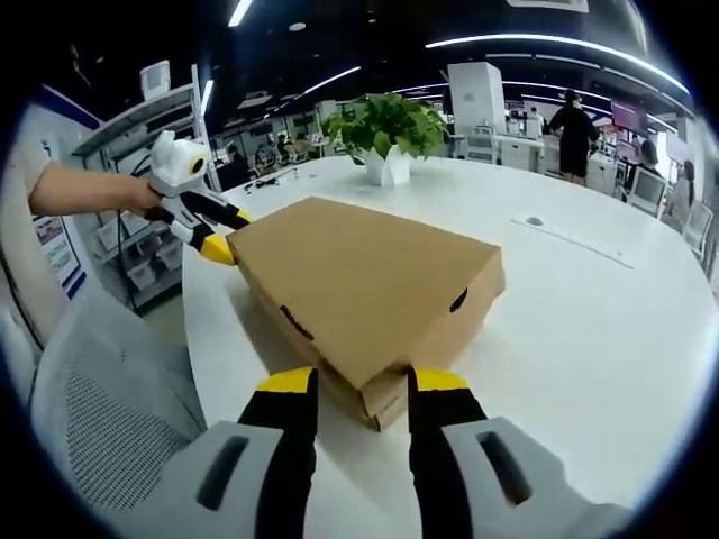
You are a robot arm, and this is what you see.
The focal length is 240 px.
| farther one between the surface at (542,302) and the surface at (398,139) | The surface at (398,139) |
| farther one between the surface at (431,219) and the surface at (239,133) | The surface at (239,133) |
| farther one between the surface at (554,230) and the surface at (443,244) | The surface at (554,230) |
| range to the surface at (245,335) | 25.5 centimeters |
